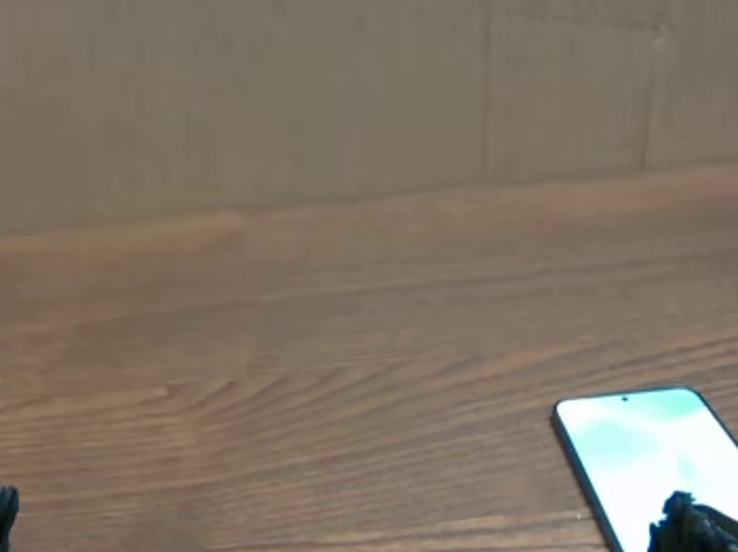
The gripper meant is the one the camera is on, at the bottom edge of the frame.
Q1. lateral offset of the phone from the end effector's fingertips. Round it. Reply in plain English.
A1. From here, 15 centimeters right.

Q2. If I'm looking through this camera, how far away is the phone? Round it. Reply in plain English.
A2. Looks like 33 centimeters.

